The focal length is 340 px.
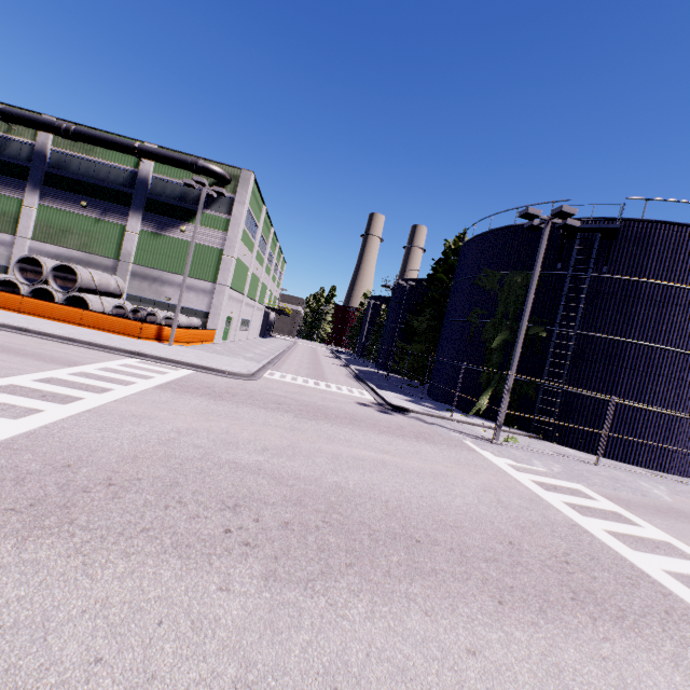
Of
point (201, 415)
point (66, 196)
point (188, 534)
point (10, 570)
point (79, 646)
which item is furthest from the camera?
point (66, 196)

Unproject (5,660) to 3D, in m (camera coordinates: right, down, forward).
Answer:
(-2.69, 2.50, 2.74)

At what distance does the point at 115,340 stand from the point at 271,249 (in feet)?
110

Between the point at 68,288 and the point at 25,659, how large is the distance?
91.2 ft

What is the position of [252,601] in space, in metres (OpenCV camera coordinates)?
(-1.03, 2.86, 3.86)

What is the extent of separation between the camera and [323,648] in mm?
3479

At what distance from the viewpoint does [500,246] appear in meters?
22.0

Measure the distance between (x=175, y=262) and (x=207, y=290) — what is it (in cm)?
352

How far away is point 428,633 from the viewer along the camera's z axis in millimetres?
3971

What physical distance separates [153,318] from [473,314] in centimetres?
2235

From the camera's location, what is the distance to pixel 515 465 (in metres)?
12.5

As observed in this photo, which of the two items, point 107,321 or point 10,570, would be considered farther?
point 107,321

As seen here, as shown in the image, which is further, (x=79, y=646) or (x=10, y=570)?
(x=10, y=570)

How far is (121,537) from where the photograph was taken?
4371 millimetres

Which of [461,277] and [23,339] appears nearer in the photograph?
[23,339]

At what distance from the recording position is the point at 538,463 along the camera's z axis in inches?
522

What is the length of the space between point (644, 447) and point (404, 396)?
40.6 feet

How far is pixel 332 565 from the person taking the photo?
4762mm

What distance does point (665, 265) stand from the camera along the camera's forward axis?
1716cm

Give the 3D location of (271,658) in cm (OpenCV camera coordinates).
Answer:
(-70, 295, 325)

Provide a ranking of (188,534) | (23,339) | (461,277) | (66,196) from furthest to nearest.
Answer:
(66,196), (461,277), (23,339), (188,534)

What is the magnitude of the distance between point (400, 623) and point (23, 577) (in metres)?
4.05

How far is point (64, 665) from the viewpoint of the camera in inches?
110
